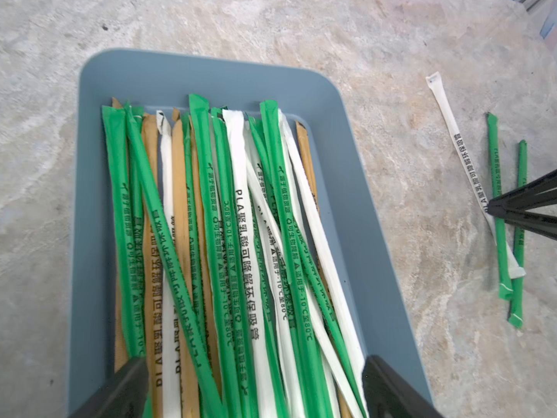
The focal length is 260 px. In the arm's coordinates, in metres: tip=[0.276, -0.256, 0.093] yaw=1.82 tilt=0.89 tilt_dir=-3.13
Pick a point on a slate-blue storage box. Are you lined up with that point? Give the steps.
Slate-blue storage box: at (88, 184)
Where the gripper would land if it went straight down: (228, 352)
Error right in the picture ≈ -0.087 m
Error up in the picture ≈ 0.084 m
Picture right, in the arm's axes = (cos(yaw), sin(yaw)) = (cos(1.82), sin(1.82)) = (-0.247, 0.969)
Picture up, in the arm's axes = (-sin(yaw), cos(yaw)) = (-0.969, -0.247)
Move = error right · picture right + error up · picture up = -0.087 · (-0.247, 0.969) + 0.084 · (-0.969, -0.247) = (-0.060, -0.105) m
Target = tip + move = (0.276, -0.256) + (-0.060, -0.105) = (0.216, -0.361) m
Distance to move = √((-0.060)² + (-0.105)²) = 0.121 m
Lined up (within 0.02 m)? 0.121 ≥ 0.02, so no
